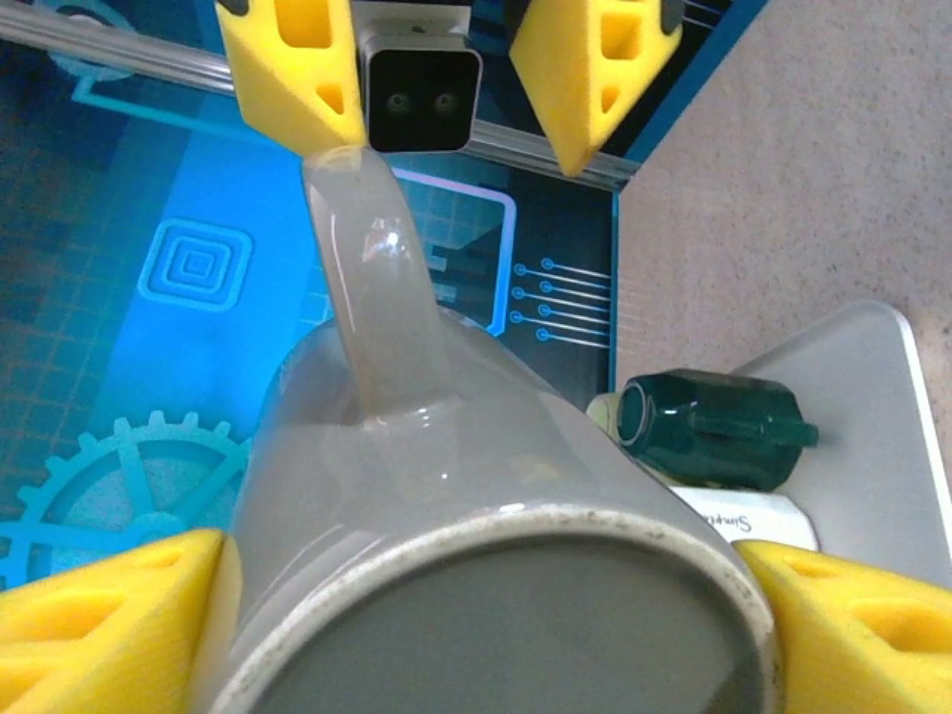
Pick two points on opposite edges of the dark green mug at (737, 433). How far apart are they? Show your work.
Actual size ≈ 13.0 cm
Endpoints: (616, 418), (816, 443)
Size in pixels = √((816 − 616)² + (443 − 418)²) = 202 px
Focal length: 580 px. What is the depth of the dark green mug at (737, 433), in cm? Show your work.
Distance from the camera = focal length × actual size ÷ size in pixels = 580 × 13.0 ÷ 202 = 37.3 cm
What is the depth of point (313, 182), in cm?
8.1
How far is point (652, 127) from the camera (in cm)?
79.5
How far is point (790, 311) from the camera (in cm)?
44.2
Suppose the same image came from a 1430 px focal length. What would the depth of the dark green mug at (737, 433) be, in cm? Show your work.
Distance from the camera = focal length × actual size ÷ size in pixels = 1430 × 13.0 ÷ 202 = 92.0 cm
